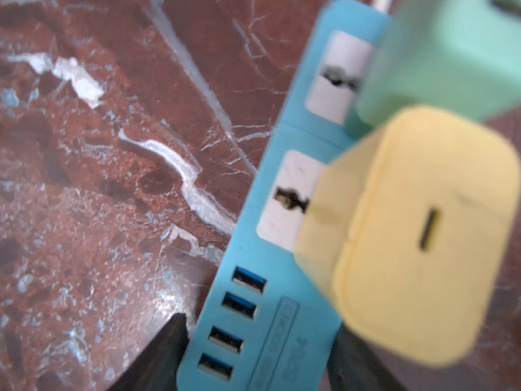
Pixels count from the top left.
Shift needed to aim at the yellow plug located at (401, 242), excluding any forward motion? In cm, please. A rough figure will do.
Answer: Go 3 centimeters to the right and 6 centimeters up.
